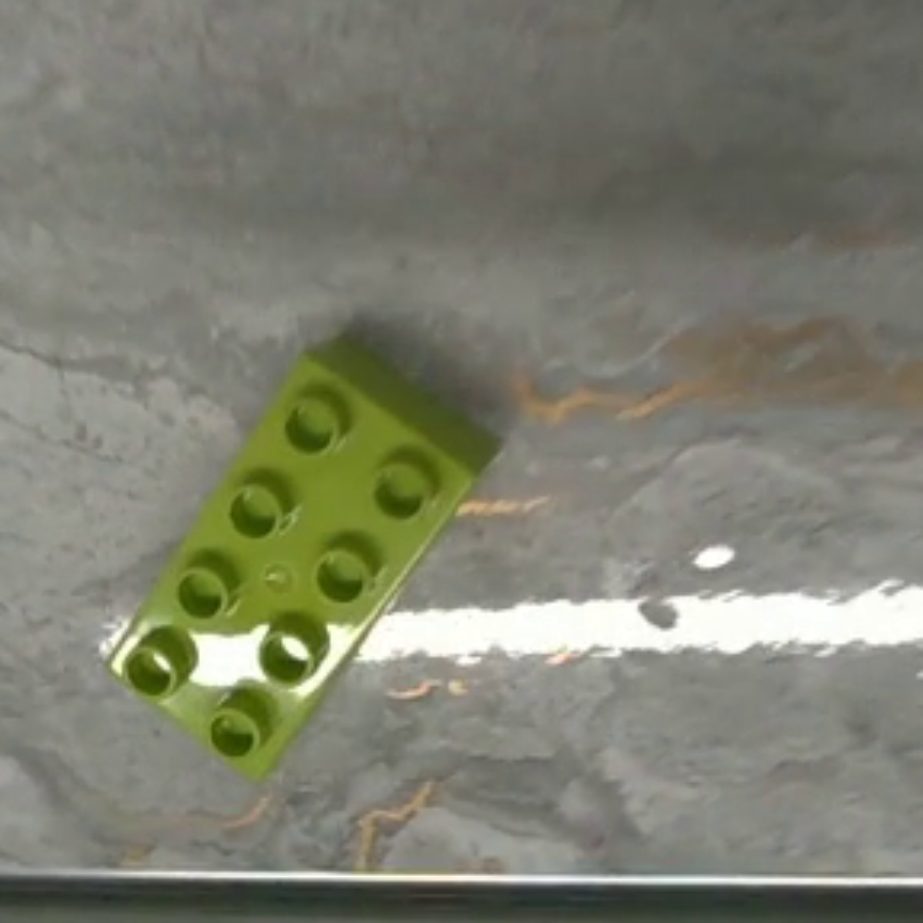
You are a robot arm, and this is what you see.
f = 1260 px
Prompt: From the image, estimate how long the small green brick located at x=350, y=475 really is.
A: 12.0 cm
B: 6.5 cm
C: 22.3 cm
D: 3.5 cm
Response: B

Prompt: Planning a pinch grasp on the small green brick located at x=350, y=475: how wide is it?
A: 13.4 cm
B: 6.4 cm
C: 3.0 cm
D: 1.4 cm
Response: C

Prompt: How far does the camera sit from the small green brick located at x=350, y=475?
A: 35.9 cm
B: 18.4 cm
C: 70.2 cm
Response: B

